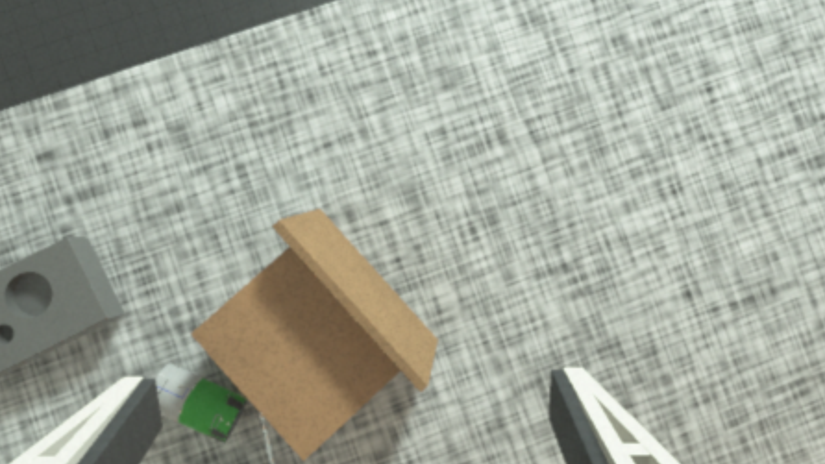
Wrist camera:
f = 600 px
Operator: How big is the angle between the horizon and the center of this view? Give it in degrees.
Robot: 87°
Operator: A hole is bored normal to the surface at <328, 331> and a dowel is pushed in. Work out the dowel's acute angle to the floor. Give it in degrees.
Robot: 90°
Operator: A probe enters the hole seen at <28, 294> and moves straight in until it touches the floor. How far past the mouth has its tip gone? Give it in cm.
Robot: 1.1 centimeters
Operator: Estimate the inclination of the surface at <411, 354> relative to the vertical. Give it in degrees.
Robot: 13°
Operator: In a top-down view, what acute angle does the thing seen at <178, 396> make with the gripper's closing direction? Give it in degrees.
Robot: 26°
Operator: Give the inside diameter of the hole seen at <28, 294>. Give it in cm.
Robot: 3.2 centimeters
